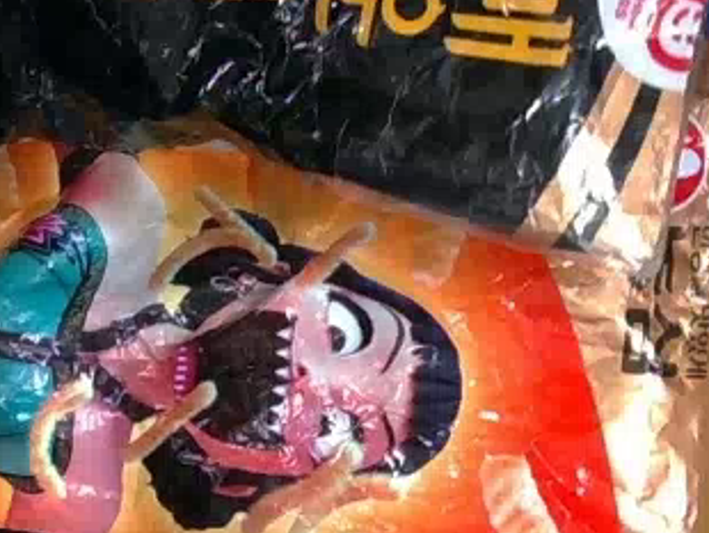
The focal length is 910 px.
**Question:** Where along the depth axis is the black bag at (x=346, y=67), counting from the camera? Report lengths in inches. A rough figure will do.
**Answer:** 6 in

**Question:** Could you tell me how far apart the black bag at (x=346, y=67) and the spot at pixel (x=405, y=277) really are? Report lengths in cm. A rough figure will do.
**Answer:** 4 cm

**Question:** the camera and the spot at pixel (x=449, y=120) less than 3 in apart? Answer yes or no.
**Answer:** No

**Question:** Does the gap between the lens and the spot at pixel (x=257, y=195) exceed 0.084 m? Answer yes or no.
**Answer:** Yes

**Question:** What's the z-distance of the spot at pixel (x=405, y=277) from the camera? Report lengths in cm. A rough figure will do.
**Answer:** 16 cm

